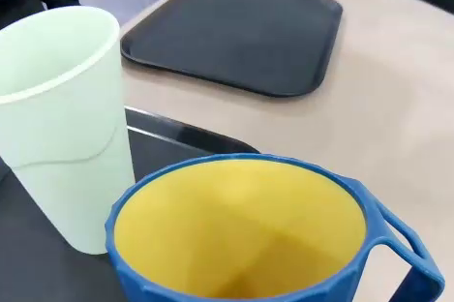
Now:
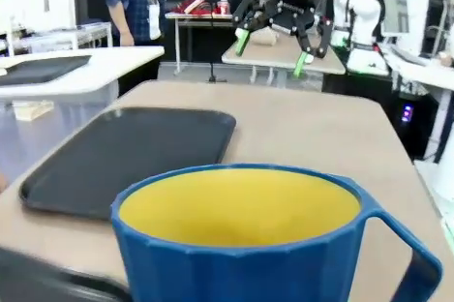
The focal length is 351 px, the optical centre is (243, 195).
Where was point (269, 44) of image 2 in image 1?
out of view
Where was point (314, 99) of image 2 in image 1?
[412, 4]
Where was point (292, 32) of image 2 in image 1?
out of view
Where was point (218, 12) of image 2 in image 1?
out of view
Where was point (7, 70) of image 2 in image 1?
out of view
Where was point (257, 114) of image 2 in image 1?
[360, 6]
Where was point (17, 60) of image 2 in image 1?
out of view
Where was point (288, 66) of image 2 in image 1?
out of view
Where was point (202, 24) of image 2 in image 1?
out of view
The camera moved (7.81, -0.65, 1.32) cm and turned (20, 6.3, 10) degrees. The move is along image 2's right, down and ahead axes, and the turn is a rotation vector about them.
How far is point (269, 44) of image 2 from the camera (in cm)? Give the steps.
Same point in image 1: out of view, so can't triangulate
Estimated depth ≈ 199.5 cm
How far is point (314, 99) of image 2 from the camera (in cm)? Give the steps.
Same point in image 1: (412, 4)
Lens distortion: too large to triangulate
Estimated depth ≈ 78.6 cm
